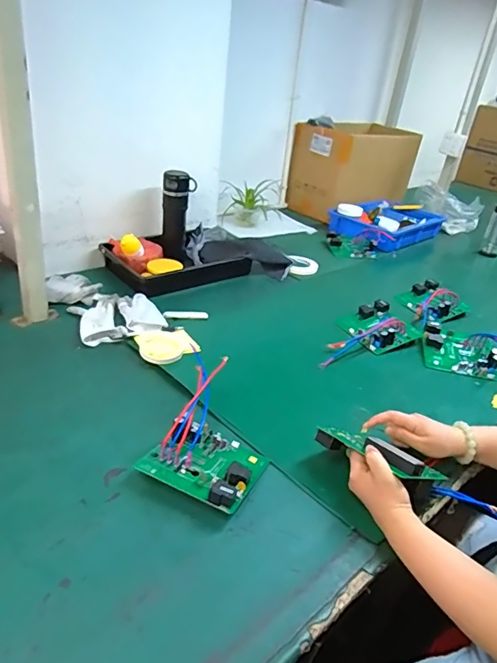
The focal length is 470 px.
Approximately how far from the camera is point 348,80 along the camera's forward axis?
1975 millimetres

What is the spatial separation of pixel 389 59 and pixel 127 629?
2330 millimetres

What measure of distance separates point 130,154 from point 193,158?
0.706 ft

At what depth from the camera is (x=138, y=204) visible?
1.329 m

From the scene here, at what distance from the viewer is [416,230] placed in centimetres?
174.4

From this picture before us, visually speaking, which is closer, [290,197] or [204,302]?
[204,302]

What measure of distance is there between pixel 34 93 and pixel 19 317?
459mm

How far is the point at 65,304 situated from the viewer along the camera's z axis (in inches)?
41.90

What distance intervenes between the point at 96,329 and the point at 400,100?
6.310 ft

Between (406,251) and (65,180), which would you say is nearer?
(65,180)

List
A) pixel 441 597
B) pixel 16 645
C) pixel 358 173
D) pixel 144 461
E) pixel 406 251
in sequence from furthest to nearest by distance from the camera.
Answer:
pixel 358 173, pixel 406 251, pixel 144 461, pixel 441 597, pixel 16 645

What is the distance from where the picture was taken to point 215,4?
1.226 m

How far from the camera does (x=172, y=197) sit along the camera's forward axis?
4.202ft

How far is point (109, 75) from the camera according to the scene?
3.567ft

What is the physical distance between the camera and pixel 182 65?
123.3 cm

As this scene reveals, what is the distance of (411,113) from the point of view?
216.2 centimetres

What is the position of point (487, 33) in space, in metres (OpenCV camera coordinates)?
(0.928, -1.157, 1.821)

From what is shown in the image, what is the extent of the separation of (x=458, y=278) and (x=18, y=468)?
1.675 metres

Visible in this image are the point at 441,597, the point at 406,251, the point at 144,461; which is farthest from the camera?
the point at 406,251

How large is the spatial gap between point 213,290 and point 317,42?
1.206 m

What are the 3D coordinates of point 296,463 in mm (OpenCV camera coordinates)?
(74, 206, 734)

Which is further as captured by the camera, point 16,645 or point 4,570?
point 4,570

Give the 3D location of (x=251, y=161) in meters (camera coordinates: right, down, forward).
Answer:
(0.010, -0.643, 1.778)
